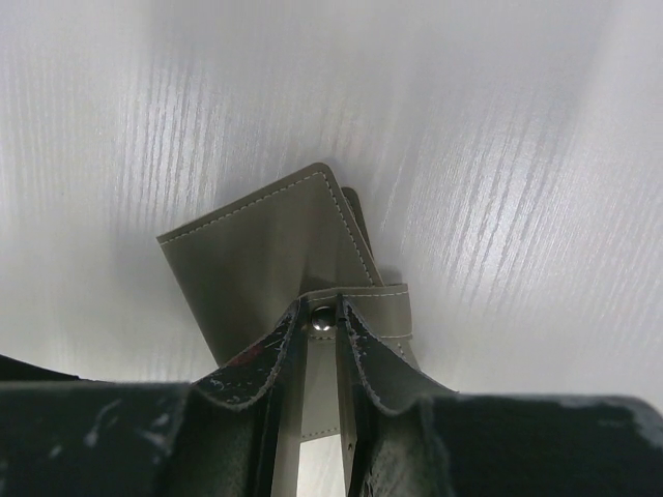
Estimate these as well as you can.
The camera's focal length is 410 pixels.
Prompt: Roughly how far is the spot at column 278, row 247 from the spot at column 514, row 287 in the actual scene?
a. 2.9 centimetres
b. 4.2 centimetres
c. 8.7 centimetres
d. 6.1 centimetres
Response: c.

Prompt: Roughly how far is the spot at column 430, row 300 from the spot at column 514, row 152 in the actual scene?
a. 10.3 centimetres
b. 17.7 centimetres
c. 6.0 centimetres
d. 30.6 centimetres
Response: c.

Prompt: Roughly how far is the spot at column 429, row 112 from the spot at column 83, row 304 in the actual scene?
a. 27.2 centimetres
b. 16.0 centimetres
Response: b.

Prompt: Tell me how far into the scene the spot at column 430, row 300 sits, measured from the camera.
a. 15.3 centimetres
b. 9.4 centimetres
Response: a.

